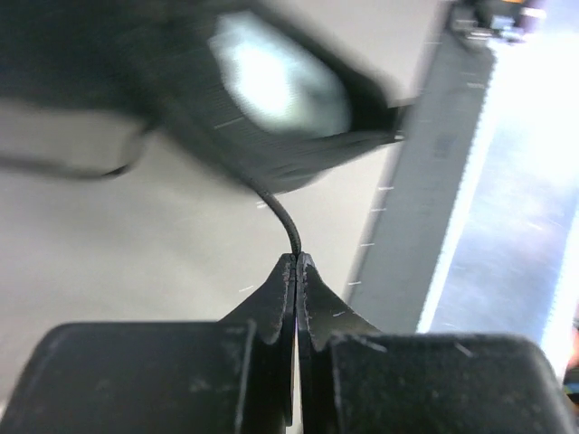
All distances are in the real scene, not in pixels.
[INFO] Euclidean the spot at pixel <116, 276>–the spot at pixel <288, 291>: 0.16 m
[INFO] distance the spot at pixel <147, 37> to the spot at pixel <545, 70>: 0.57 m
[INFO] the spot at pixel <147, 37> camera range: 0.12 m
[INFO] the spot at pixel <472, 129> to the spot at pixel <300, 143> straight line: 0.31 m
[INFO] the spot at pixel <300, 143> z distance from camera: 0.17 m
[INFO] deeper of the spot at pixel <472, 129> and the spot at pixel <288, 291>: the spot at pixel <472, 129>
